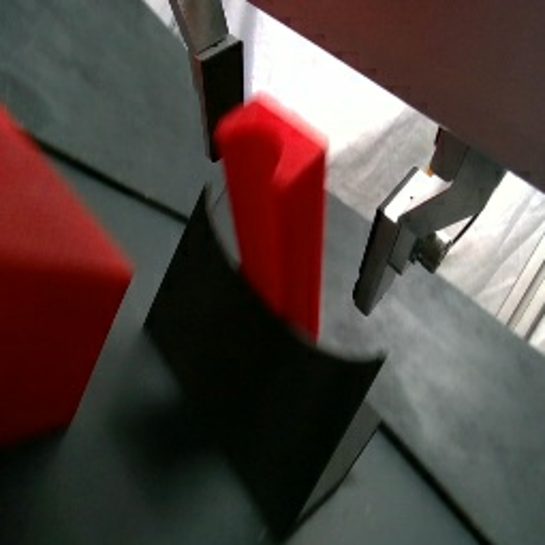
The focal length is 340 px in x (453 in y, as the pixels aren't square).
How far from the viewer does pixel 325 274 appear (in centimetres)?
44.5

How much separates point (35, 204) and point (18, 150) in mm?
37

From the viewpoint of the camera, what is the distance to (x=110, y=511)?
103 mm

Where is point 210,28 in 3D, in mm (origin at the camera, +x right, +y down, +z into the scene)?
(-22, -64, 116)

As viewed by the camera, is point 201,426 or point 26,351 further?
point 201,426

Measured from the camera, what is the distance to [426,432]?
330mm

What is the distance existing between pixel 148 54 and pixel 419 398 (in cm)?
45.2

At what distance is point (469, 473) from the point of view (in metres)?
0.310

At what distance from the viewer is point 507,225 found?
0.511 meters

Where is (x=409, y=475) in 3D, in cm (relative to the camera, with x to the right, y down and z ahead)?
(12.2, 13.5, 29.6)

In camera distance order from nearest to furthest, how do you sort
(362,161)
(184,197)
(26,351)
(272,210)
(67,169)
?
(26,351)
(272,210)
(67,169)
(184,197)
(362,161)

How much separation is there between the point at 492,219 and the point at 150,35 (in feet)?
1.767

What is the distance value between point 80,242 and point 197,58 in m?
0.061

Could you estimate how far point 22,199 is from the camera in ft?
0.315

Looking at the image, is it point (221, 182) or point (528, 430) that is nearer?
point (528, 430)

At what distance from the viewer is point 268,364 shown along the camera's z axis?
0.154m

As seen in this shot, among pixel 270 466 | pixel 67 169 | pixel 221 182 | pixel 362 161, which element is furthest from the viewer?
pixel 362 161

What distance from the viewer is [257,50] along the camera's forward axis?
78.2cm

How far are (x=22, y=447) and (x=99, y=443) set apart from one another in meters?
0.024

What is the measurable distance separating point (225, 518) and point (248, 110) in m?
0.120

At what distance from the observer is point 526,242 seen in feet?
1.631

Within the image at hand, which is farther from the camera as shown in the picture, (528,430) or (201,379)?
(528,430)

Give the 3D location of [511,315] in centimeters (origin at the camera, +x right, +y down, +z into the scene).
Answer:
(32.9, 4.4, 46.0)
